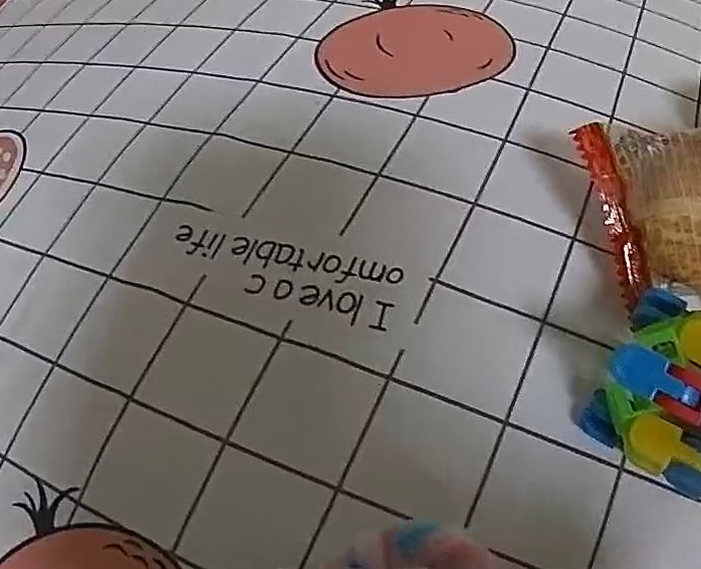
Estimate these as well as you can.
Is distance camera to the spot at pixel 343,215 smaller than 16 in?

yes

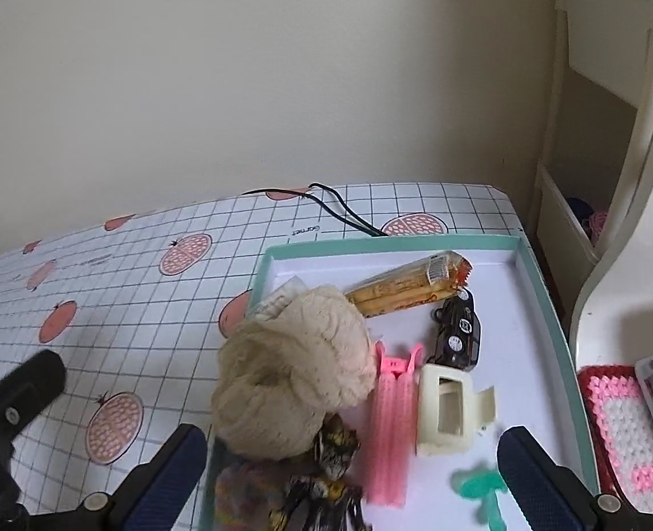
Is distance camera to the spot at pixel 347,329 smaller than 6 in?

no

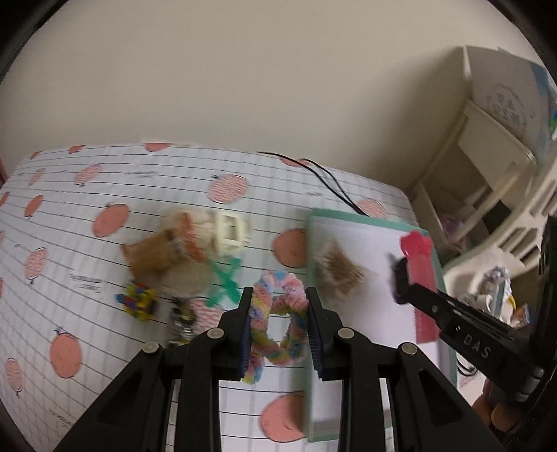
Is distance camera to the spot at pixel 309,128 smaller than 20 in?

yes

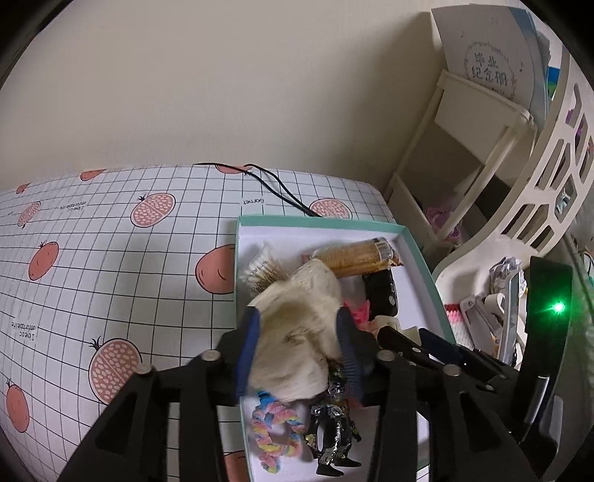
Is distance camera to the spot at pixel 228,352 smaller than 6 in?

yes

